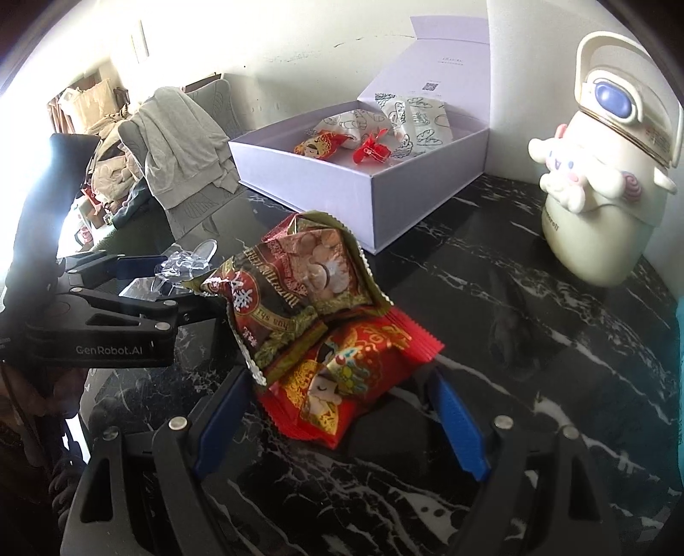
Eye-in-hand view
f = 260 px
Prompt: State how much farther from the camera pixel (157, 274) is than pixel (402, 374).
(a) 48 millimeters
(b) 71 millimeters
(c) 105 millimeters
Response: b

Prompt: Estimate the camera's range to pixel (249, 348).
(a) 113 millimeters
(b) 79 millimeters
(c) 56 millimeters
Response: a

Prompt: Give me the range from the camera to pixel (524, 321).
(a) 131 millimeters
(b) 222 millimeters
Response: a

